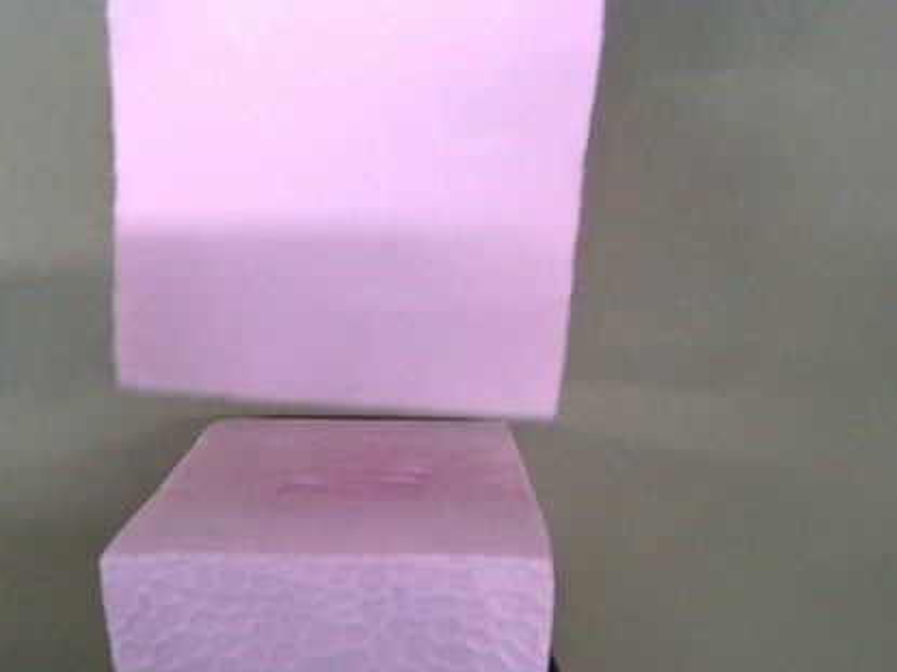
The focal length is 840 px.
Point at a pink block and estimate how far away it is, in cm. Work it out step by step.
Location: (351, 130)
Edges: (117, 169), (577, 190)
Size in the image = sqrt((577 - 117)^2 + (190 - 169)^2) = 460 px
Actual size: about 5.8 cm
Distance = focal length * actual size / size in the image = 840 * 5.8 / 460 = 10.6 cm
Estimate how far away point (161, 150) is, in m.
0.10
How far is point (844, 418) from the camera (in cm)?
17.5
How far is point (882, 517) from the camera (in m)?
0.18
